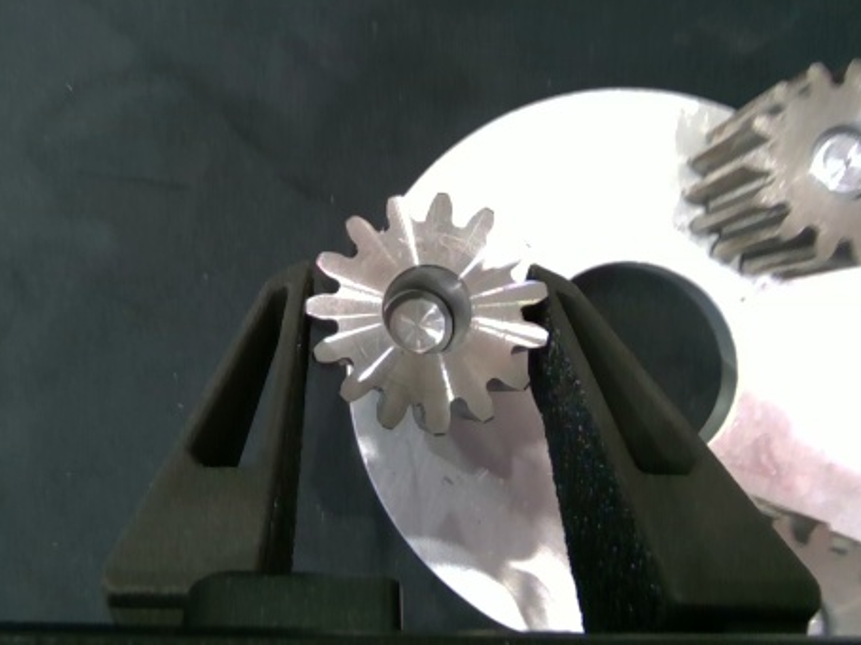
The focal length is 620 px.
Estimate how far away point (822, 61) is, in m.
0.164
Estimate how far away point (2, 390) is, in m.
0.158
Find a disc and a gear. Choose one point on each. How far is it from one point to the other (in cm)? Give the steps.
Disc: pixel (578, 171), depth ≈ 15.5 cm
Gear: pixel (422, 307), depth ≈ 10.5 cm
Difference in the image plane ≈ 5.6 cm
Depth difference = 15.5 − 10.5 = 5.0 cm
Distance = √(difference in the image plane² + depth difference²) = √(5.6² + 5.0²) = 7.5 cm
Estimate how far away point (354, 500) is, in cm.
15.5
